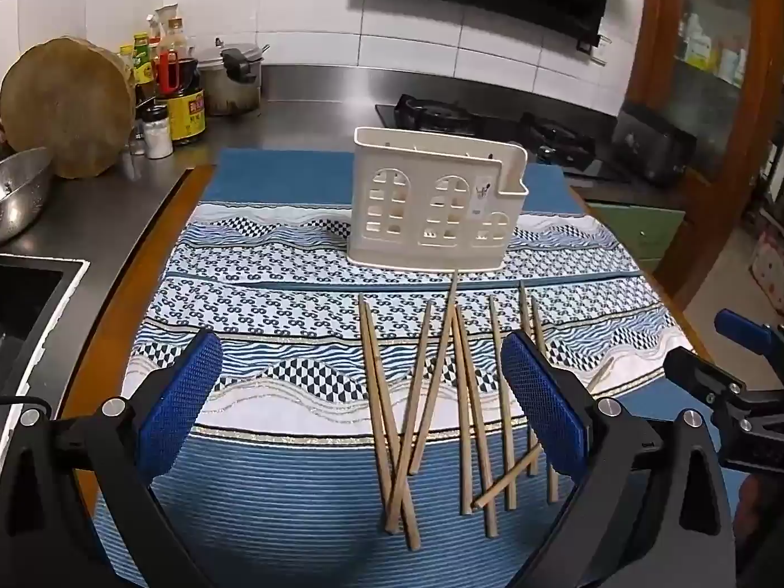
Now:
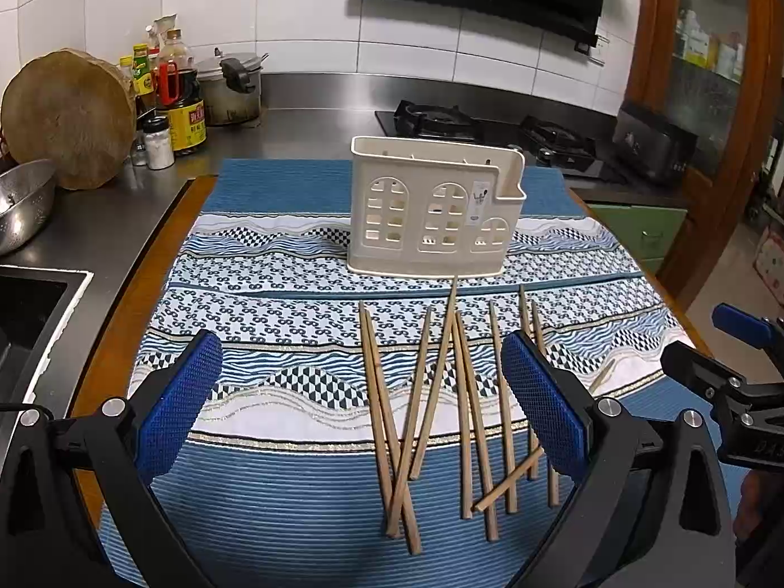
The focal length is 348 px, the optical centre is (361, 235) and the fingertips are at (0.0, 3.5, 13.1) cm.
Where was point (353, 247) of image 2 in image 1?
[353, 239]
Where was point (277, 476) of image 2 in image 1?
[274, 470]
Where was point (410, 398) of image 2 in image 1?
[409, 392]
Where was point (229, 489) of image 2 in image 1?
[226, 483]
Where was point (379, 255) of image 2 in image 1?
[379, 247]
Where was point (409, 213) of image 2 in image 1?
[410, 205]
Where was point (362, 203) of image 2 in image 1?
[364, 195]
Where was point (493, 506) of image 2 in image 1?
[493, 502]
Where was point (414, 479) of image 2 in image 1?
[413, 474]
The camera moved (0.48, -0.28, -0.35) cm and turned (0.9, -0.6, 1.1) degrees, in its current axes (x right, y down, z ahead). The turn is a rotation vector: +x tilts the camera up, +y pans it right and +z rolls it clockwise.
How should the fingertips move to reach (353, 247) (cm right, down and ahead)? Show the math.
In image 1: (353, 239)
Lens distortion: small
Corrected for the turn = (353, 239) rotated by (-0.9, 0.6, -1.1) degrees = (357, 245)
Disparity in x = 357 − 353 = 4 px, too small to triangulate
Depth by eye ≈ 38.6 cm
Right of the camera = (x − centre x) × depth ÷ focal length = (353 − 361) × 38.6 ÷ 348 = -0.9 cm
Down from the camera = (y − centre y) × depth ÷ focal length = (247 − 235) × 38.6 ÷ 348 = 1.3 cm
From the fingertips = (right, down, depth) − fingertips = (-0.9, 1.3, 38.6) − (0.0, 3.5, 13.1) = (-0.9, -2.2, 25.5) cm
Between the fingers? no
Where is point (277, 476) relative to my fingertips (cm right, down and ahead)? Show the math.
In image 1: (274, 470)
Lens distortion: too large to triangulate
Depth by eye ≈ 20.7 cm
Right of the camera ≈ -6.2 cm
Down from the camera ≈ 17.9 cm
From the fingertips = (right, down, depth) − fingertips = (-6.2, 17.9, 20.7) − (0.0, 3.5, 13.1) = (-6.2, 14.4, 7.6) cm
Between the fingers? no
